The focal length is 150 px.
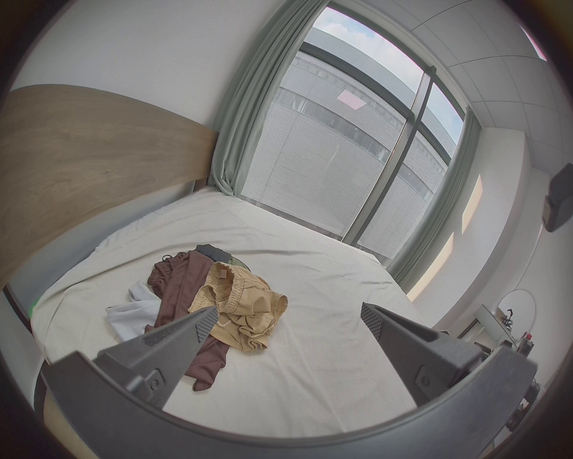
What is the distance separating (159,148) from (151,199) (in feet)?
0.889

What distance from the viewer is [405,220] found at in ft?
5.260

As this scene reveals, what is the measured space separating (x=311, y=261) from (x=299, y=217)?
2.513 feet

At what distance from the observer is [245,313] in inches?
14.00

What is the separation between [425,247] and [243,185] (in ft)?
7.534

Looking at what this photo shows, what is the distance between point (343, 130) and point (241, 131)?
3.116ft

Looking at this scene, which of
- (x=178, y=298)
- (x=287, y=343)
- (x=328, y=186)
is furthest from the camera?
(x=328, y=186)

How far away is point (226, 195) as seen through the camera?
1.266 meters

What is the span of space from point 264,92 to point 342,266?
4.768ft

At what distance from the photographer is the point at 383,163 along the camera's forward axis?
1.442 metres

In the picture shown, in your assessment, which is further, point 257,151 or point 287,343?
point 257,151

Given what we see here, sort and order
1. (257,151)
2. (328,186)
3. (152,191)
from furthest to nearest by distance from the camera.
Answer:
1. (328,186)
2. (257,151)
3. (152,191)

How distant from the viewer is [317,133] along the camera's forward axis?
130.3 centimetres

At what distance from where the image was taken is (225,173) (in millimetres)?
1210

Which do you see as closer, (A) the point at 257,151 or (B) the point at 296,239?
(B) the point at 296,239

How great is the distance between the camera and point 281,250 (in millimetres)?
877

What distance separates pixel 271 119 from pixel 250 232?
1.060 meters

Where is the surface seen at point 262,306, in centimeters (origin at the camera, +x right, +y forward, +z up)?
(-6.1, 37.6, -19.9)

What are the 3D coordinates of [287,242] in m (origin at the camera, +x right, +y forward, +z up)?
(0.011, 1.019, -0.085)

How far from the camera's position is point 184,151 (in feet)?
2.457

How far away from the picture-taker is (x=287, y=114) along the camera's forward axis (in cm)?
121.4

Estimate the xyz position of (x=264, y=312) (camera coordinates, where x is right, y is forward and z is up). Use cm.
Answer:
(-5.6, 38.0, -21.9)
